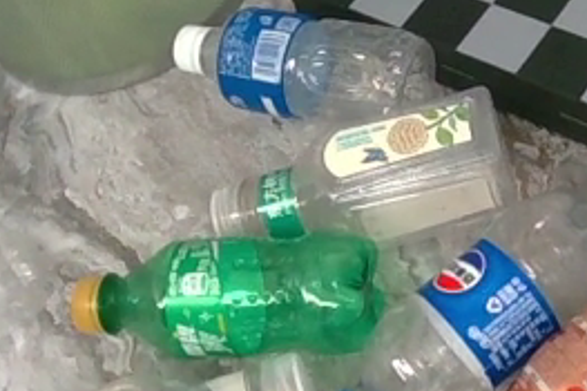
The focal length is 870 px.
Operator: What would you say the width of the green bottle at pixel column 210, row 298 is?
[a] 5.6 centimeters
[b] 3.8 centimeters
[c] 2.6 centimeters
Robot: [a]
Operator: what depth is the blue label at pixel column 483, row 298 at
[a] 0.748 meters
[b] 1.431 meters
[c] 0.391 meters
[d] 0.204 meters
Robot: [c]
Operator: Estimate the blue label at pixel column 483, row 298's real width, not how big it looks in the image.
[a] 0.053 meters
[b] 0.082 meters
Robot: [a]
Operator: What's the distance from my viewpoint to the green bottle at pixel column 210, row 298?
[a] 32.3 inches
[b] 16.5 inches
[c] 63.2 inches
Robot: [b]
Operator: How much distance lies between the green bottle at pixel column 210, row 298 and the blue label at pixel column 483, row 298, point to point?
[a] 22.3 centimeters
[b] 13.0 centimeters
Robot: [b]
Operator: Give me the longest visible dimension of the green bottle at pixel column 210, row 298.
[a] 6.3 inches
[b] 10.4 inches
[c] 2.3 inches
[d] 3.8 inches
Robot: [a]
